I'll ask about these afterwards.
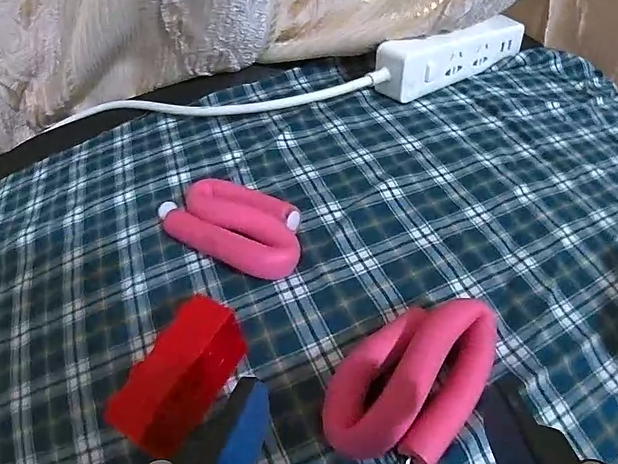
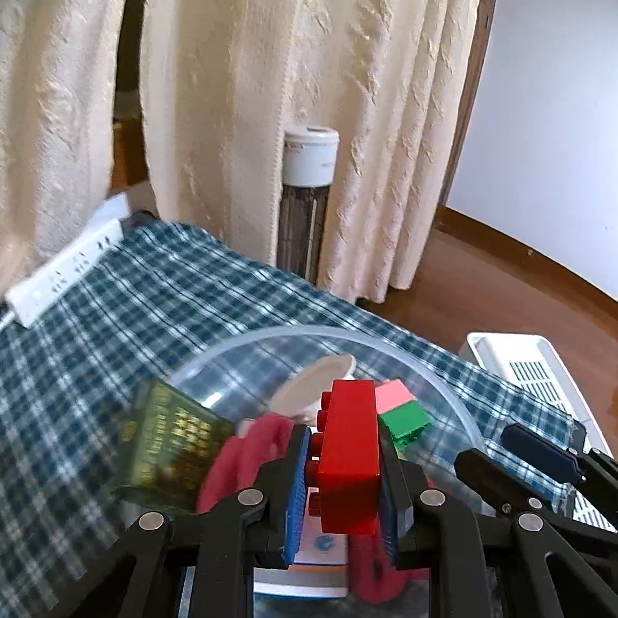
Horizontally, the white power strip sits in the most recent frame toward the left.
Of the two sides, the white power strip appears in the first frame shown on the right.
